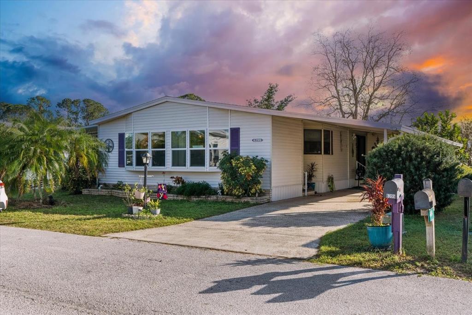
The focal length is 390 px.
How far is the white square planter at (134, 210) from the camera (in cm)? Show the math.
Endpoints: (127, 210), (142, 210)
True span ~ 39.3 cm
Span in pixels = 142 - 127 = 15 px
Depth = focal length * true span / span in pixels = 390 * 39.3 / 15 = 1021.8 cm
